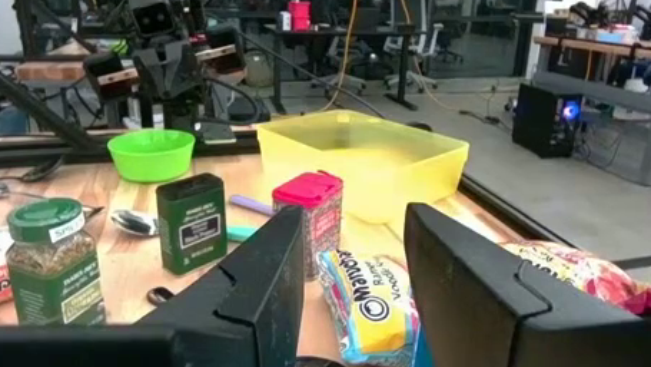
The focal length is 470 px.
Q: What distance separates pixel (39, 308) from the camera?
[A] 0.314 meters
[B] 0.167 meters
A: [A] 0.314 meters
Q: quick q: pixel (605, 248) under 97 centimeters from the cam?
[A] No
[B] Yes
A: [A] No
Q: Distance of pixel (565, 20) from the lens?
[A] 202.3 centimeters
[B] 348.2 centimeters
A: [B] 348.2 centimeters
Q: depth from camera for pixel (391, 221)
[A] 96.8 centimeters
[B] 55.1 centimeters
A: [B] 55.1 centimeters
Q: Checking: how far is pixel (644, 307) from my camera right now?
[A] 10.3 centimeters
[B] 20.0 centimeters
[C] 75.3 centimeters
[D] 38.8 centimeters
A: [D] 38.8 centimeters
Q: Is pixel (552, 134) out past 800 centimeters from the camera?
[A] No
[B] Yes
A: [A] No
